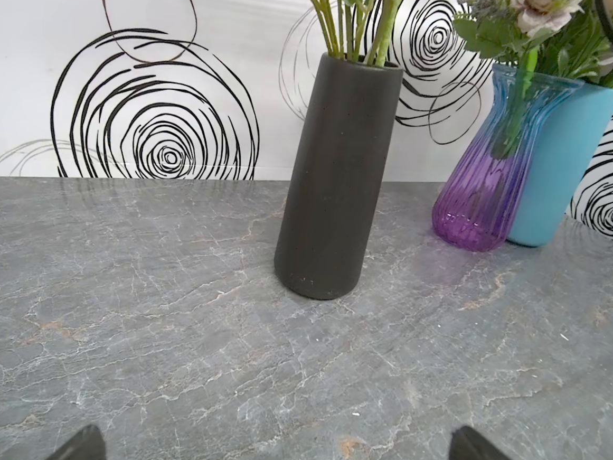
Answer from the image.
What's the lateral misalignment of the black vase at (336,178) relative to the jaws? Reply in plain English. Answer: Lining my fingers up with the black vase at (336,178) takes a sideways move of 49 mm to the right.
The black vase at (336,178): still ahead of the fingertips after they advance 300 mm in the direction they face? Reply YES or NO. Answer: NO
